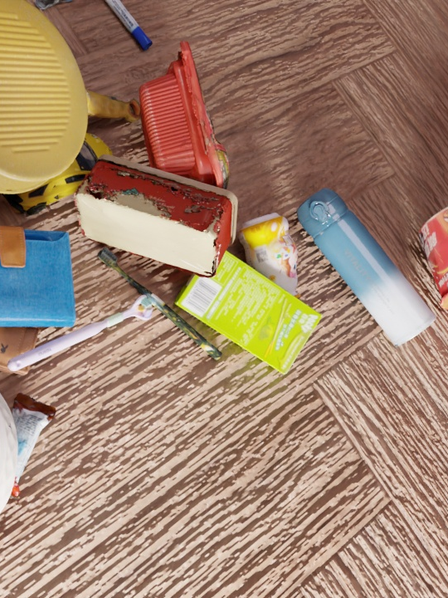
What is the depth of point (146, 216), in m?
0.796
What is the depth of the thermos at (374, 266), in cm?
97.7
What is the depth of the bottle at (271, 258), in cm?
93.0
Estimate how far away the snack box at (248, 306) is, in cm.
89.2
